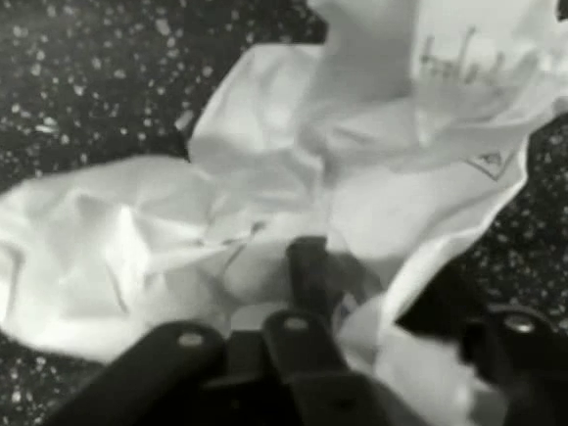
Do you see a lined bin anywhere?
no
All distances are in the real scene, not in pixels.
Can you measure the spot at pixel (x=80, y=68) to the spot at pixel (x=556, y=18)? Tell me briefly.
Close to 106 millimetres.
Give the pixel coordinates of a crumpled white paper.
(x=389, y=80)
